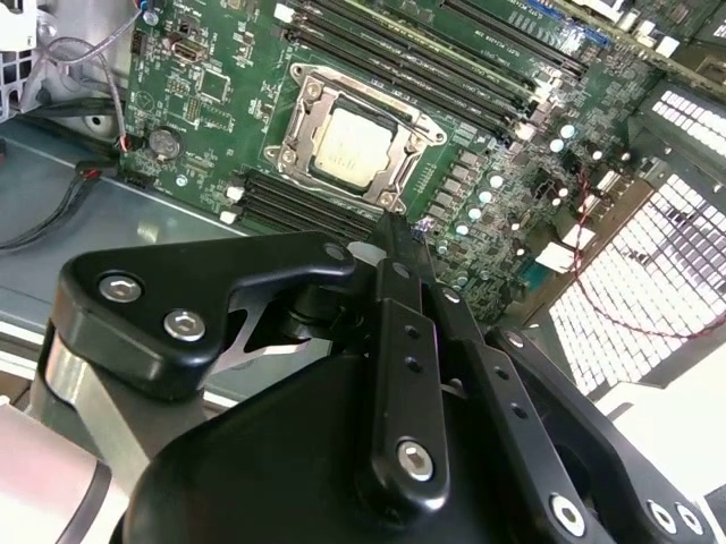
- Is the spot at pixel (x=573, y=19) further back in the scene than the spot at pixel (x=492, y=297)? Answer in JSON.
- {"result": false}
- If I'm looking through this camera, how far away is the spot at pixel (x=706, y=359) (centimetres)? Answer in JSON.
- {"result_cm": 17.4}
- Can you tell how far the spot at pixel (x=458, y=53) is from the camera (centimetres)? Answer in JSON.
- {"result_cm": 25.1}
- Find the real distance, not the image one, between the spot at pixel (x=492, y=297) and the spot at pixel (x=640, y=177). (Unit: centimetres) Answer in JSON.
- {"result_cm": 13.2}
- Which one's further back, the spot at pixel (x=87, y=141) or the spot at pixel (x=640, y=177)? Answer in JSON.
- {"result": "spot at pixel (x=87, y=141)"}
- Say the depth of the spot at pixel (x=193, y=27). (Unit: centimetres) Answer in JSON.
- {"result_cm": 25.5}
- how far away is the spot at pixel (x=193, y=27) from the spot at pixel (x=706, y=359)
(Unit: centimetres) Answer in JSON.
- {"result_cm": 30.1}
